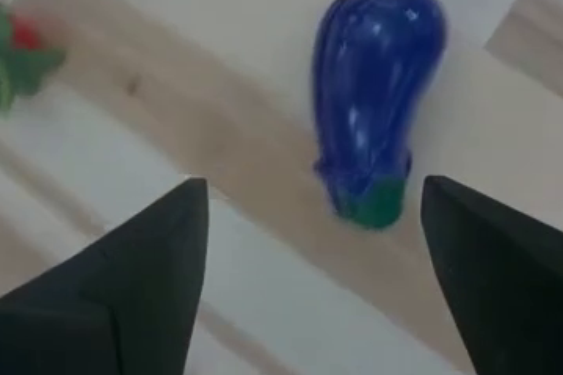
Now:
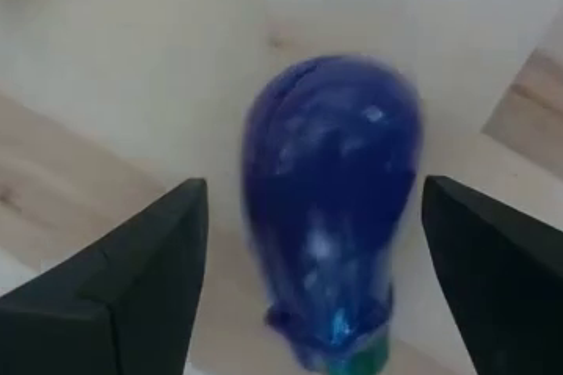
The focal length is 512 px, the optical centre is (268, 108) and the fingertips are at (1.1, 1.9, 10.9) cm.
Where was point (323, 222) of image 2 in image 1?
[365, 96]
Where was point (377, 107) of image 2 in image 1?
[413, 12]
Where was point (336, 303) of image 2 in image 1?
[366, 143]
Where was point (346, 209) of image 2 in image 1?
[381, 87]
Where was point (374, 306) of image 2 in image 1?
[393, 160]
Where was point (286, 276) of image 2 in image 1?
[333, 135]
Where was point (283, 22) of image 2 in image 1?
out of view
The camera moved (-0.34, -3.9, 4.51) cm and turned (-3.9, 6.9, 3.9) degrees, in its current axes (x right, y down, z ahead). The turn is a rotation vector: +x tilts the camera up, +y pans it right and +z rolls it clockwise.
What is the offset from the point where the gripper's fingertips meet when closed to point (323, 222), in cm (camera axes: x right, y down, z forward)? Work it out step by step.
Match in image 1: (365, 96)
Lens distortion: small
With the camera's turn undone = (365, 96) rotated by (3.9, -6.9, -3.9) degrees = (300, 57)
Disparity in y = 57 - 222 = -165 px
Pixels from centre = 57 - 108 = -51 px
Depth = (focal length * move down - pixels from centre * move ahead) / disparity = (512 * (-3.9) - (-51) * 4.51) / (-165) = (-1996.8 - (-230.01)) / (-165) = -1766.79 / (-165) = 10.7 cm
Right of the camera = (x - centre x) * depth / focal length = (323 - 268) * 10.7 / 512 = 1.1 cm
Down from the camera = (y - centre y) * depth / focal length = (222 - 108) * 10.7 / 512 = 2.4 cm
From the fingertips = (right, down, depth) - fingertips = (1.1, 2.4, 10.7) - (1.1, 1.9, 10.9) = (0.0, 0.5, -0.2) cm
Between the fingers? yes
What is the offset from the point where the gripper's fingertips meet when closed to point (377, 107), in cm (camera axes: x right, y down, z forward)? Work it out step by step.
Match in image 1: (413, 12)
Lens distortion: small
With the camera's turn undone = (413, 12) rotated by (3.9, -6.9, -3.9) degrees = (342, -29)
Disparity in y = -29 - 107 = -136 px
Pixels from centre = -29 - 108 = -137 px
Depth = (focal length * move down - pixels from centre * move ahead) / disparity = (512 * (-3.9) - (-137) * 4.51) / (-136) = (-1996.8 - (-617.87)) / (-136) = -1378.93 / (-136) = 10.1 cm
Right of the camera = (x - centre x) * depth / focal length = (377 - 268) * 10.1 / 512 = 2.2 cm
Down from the camera = (y - centre y) * depth / focal length = (107 - 108) * 10.1 / 512 = 0.0 cm
From the fingertips = (right, down, depth) - fingertips = (2.2, 0.0, 10.1) - (1.1, 1.9, 10.9) = (1.1, -1.9, -0.8) cm
Between the fingers? no
